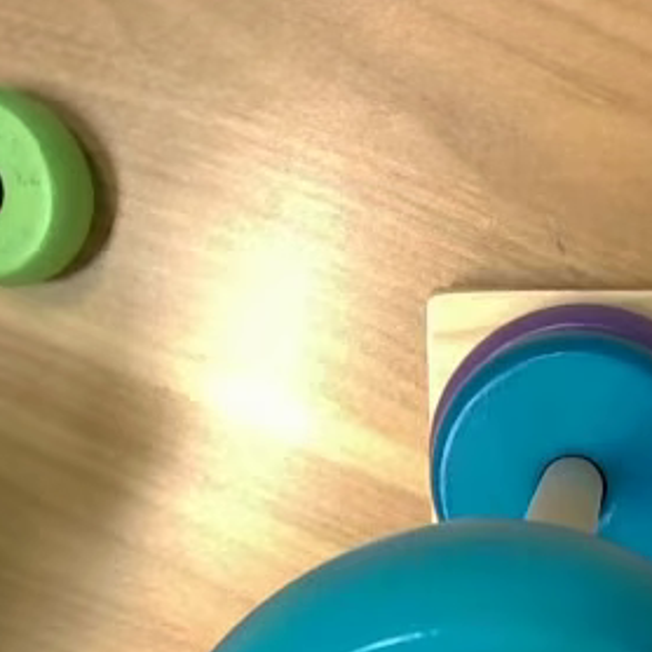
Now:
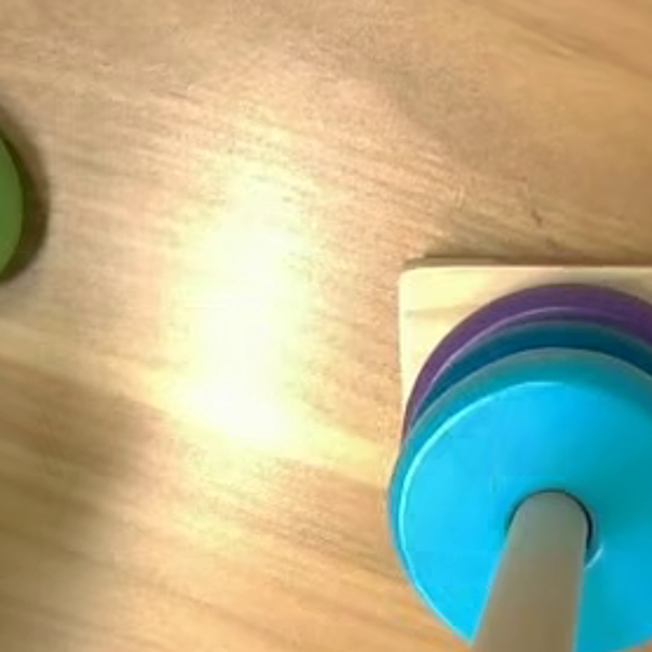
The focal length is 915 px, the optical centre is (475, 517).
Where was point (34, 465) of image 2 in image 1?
[77, 448]
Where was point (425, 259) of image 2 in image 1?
[454, 285]
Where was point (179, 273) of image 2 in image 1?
[230, 277]
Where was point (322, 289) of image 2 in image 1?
[361, 300]
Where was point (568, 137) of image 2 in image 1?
[594, 176]
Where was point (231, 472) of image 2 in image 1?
[262, 465]
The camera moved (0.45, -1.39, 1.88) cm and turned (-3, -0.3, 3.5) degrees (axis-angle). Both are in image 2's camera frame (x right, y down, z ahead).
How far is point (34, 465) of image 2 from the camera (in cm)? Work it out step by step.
Same point in image 1: (77, 448)
Lens distortion: small
With the camera's turn undone = (77, 448) rotated by (3, 0.3, -3.5) degrees = (76, 424)
Parallax in x = 76 - 34 = 42 px
Pixels from centre = 76 - 475 = -399 px
Depth = (focal length × move right - pixels from centre × move ahead) / parallax = (915 × 0.45 - (-399) × 1.88) / 42 = (411.75 - (-750.12)) / 42 = 1161.87 / 42 = 27.7 cm
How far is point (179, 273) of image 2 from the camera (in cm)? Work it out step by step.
Same point in image 1: (230, 277)
Lens distortion: small
With the camera's turn undone = (230, 277) rotated by (3, 0.3, -3.5) degrees = (216, 241)
Parallax in x = 216 - 179 = 37 px
Pixels from centre = 216 - 475 = -259 px
Depth = (focal length × move right - pixels from centre × move ahead) / parallax = (915 × 0.45 - (-259) × 1.88) / 37 = (411.75 - (-486.92)) / 37 = 898.67 / 37 = 24.3 cm
